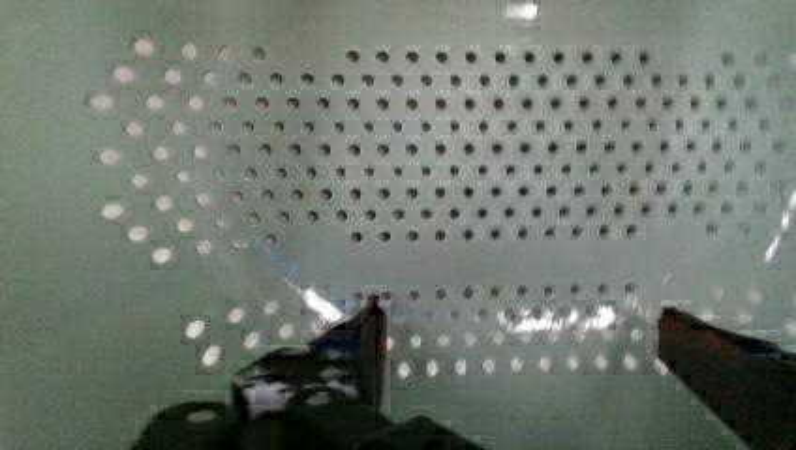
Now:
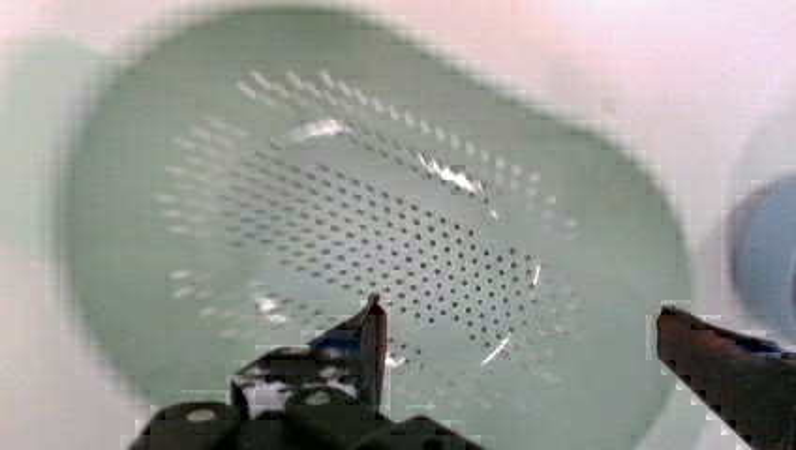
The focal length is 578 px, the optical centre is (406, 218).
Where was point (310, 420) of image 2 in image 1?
on the gripper
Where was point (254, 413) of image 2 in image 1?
on the gripper
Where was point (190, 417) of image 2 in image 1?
on the gripper
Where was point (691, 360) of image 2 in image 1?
on the gripper
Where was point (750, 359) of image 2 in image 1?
on the gripper
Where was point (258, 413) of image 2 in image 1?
on the gripper
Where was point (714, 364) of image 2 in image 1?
on the gripper
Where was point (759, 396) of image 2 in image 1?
on the gripper
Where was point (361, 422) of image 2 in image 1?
on the gripper
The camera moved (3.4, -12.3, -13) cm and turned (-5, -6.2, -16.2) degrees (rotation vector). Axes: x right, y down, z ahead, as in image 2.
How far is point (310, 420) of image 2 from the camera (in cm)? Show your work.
Same point in image 1: it moves with the camera, so can't triangulate
Estimated depth ~ 9.7 cm
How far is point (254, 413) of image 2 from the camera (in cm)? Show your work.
Same point in image 1: it moves with the camera, so can't triangulate
Estimated depth ~ 10.4 cm
